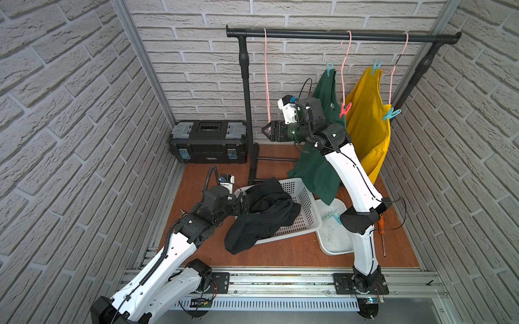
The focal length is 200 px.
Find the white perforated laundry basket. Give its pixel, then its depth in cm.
(307, 219), 90.3 cm
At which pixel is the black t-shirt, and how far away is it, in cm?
(270, 208), 77.7 cm
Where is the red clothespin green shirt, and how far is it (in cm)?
(345, 111), 57.0 cm
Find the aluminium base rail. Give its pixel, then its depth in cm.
(277, 282), 77.0 cm
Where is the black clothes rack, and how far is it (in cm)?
(424, 68), 60.9 cm
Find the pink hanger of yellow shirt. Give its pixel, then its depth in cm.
(392, 73), 61.3 cm
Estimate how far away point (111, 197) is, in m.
0.693
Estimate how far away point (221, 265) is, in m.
0.804
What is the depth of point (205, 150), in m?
1.041
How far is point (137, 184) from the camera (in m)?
0.831
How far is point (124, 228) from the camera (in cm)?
76.2
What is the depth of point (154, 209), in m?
0.974
